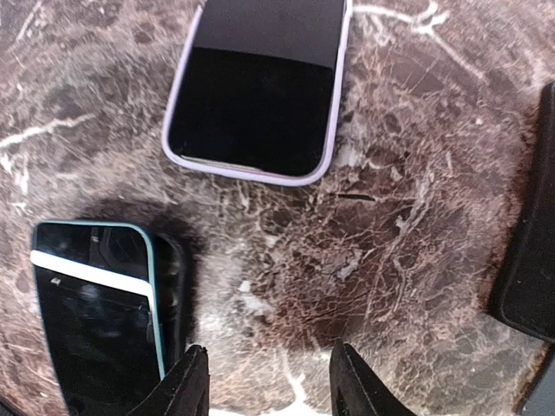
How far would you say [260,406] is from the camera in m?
0.132

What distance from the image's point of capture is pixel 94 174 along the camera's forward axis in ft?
0.462

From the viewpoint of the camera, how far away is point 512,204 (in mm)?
123

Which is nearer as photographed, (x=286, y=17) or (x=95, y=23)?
(x=286, y=17)

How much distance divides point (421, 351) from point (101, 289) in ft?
0.520

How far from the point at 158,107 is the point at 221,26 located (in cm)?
5.1

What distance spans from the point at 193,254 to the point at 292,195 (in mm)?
54

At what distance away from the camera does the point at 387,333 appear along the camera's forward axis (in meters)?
0.128

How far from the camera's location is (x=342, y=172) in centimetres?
13.1

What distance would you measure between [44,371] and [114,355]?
9.5 centimetres

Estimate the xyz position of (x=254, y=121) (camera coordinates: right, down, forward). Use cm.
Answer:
(-0.6, -3.7, 12.3)

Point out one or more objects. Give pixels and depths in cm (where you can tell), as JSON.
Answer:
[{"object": "lavender phone case", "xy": [257, 87], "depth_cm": 12.3}, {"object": "black block", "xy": [531, 225]}]

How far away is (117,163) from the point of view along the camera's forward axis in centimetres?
14.0

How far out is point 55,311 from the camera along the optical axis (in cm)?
11.7

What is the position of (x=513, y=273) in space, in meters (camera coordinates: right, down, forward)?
(0.129, 0.034, 0.117)

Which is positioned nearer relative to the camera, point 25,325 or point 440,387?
point 440,387

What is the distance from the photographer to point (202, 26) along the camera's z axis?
0.125 meters
